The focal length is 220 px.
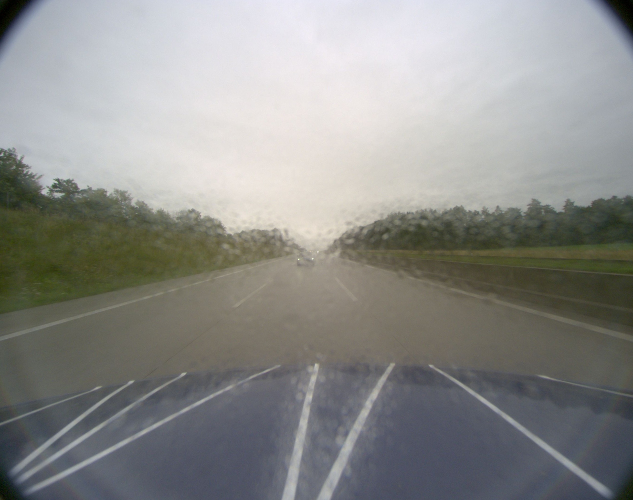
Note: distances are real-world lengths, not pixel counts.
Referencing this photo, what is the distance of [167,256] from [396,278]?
2278 centimetres

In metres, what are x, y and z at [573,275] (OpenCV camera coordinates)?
(6.08, 0.55, 5.27)

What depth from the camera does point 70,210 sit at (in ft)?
73.5

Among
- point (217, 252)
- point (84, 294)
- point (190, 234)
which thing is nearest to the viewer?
point (84, 294)

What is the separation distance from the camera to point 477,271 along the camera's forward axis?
7.72m

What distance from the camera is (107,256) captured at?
54.8ft

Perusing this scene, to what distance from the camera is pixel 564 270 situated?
657 cm

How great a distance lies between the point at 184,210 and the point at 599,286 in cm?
5148

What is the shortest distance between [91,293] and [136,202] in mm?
31345

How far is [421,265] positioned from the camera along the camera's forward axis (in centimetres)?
1185

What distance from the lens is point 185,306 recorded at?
7154mm

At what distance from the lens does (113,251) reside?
18276mm

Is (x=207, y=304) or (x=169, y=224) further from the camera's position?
(x=169, y=224)

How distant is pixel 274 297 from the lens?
26.3 feet

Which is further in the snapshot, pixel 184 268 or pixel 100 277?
pixel 184 268

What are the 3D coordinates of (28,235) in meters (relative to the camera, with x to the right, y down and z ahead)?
(-18.71, -1.12, 14.39)

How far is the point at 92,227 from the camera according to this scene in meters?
19.3

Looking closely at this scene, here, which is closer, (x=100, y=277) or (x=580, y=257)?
(x=100, y=277)

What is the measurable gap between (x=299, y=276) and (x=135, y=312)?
870cm

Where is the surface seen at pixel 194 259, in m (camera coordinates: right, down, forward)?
(-14.01, 0.76, 25.19)

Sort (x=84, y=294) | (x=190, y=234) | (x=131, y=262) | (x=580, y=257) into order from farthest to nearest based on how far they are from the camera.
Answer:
(x=190, y=234)
(x=580, y=257)
(x=131, y=262)
(x=84, y=294)

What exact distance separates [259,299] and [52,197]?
96.5ft

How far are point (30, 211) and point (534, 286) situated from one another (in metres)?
33.0
